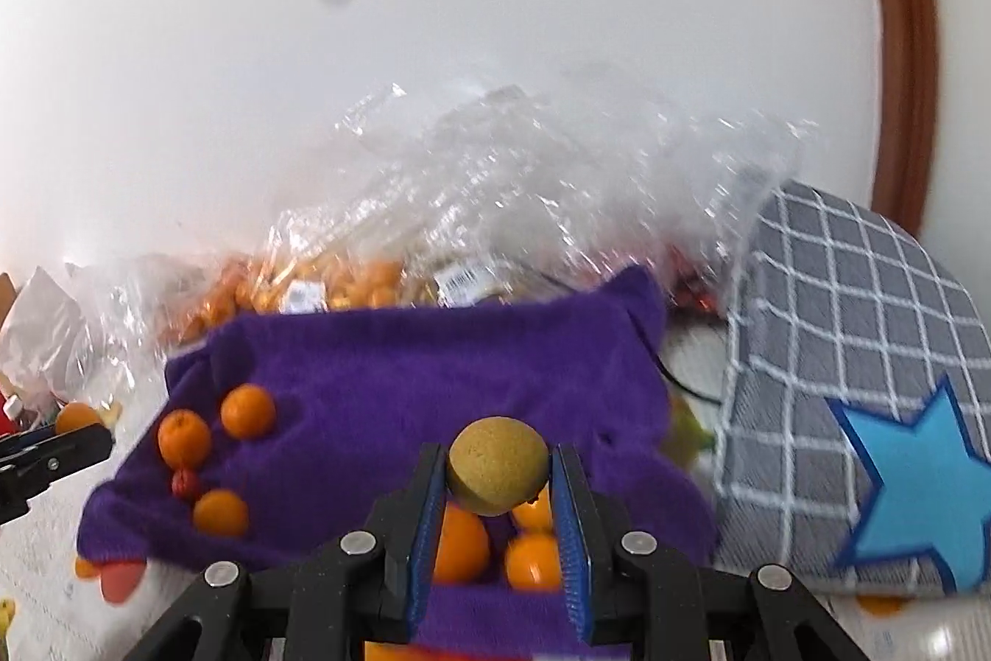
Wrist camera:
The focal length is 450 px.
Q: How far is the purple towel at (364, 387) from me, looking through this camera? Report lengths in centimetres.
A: 31.8 centimetres
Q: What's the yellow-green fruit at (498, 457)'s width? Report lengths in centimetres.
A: 2.5 centimetres
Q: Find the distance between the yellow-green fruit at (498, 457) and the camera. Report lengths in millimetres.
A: 111 millimetres
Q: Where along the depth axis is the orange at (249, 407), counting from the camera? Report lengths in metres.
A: 0.276 metres
